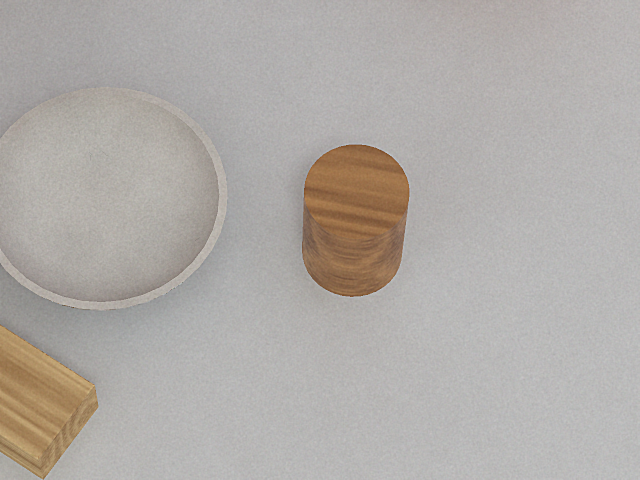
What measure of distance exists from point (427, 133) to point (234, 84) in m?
0.075

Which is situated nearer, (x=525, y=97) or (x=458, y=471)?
(x=458, y=471)

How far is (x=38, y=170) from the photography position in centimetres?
87.0

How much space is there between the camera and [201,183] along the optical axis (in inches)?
33.99

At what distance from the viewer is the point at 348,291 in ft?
2.805

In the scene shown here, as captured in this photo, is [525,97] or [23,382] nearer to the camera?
[23,382]

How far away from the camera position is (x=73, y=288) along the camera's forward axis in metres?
0.849

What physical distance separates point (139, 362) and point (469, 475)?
0.405 feet

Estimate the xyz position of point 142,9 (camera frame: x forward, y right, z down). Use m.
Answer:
(0.908, -0.068, -0.088)

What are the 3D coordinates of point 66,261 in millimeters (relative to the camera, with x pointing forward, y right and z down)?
(858, -91, 8)

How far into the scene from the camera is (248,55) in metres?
0.900

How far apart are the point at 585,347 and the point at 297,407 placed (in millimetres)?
106

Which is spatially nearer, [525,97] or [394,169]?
[394,169]

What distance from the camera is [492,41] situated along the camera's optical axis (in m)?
0.905

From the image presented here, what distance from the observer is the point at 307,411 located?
2.755 feet

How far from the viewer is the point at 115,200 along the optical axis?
34.20 inches

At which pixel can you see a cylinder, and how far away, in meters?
[354, 219], 0.818 meters

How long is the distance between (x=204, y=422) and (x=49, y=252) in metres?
0.085
